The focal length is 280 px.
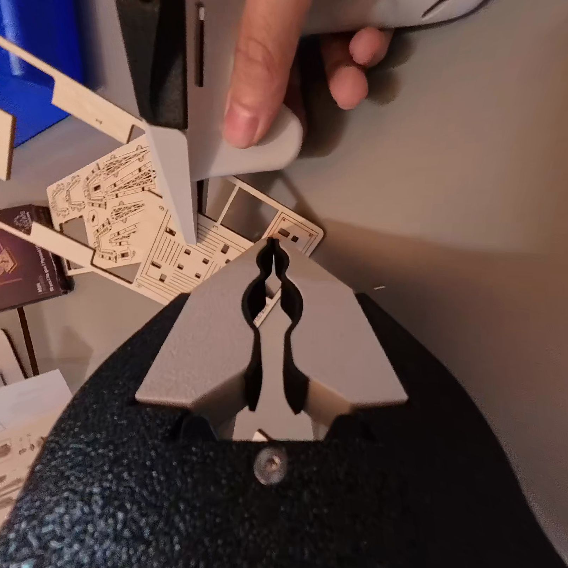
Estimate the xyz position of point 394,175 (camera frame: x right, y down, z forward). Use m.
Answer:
(0.051, -0.052, 0.133)

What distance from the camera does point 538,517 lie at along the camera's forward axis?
133mm

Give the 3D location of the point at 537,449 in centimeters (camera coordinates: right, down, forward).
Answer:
(10.6, 6.9, 12.8)

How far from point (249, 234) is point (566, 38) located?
0.153m

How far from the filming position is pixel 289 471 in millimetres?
52

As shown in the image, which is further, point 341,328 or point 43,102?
point 43,102

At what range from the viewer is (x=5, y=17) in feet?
0.554

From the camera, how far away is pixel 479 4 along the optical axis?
4.25 inches

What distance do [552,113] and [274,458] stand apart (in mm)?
147

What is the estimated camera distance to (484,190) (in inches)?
4.68

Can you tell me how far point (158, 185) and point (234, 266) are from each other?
135mm

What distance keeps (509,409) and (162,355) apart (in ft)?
0.476

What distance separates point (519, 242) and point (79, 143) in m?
0.323

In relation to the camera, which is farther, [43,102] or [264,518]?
[43,102]

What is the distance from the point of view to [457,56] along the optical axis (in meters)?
0.114

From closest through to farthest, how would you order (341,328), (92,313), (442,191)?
(341,328)
(442,191)
(92,313)

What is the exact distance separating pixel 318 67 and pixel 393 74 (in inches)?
1.49

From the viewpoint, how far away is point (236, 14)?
8.9 cm

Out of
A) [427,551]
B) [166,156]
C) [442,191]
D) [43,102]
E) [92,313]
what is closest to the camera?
[427,551]

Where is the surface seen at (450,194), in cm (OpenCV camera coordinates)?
(7.2, -3.9, 12.4)

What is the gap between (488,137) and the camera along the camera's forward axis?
0.115 meters

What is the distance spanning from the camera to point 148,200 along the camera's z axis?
20.8cm

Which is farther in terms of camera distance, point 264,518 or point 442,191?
point 442,191
